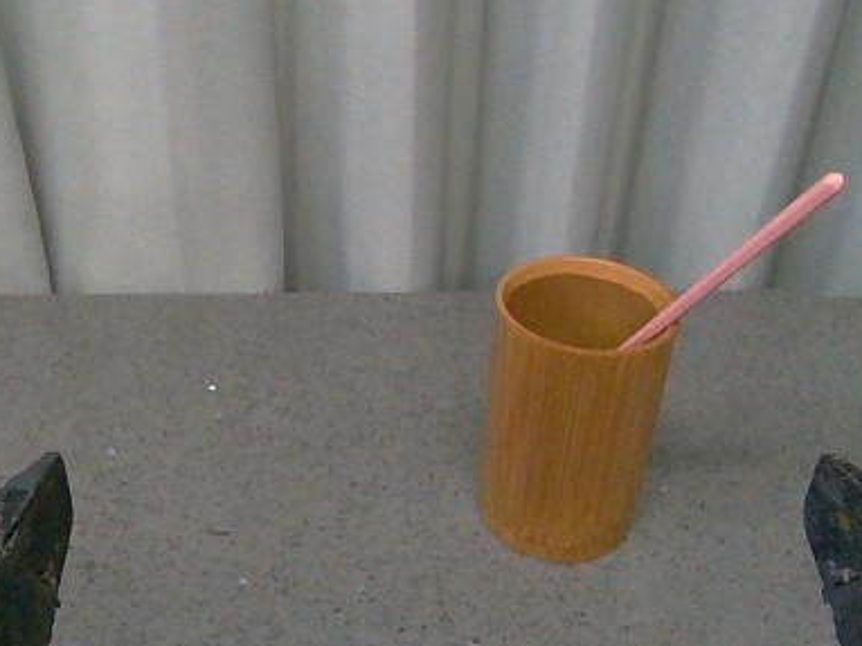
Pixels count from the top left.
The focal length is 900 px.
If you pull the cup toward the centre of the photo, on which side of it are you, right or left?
left
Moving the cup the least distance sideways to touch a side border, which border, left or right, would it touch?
right
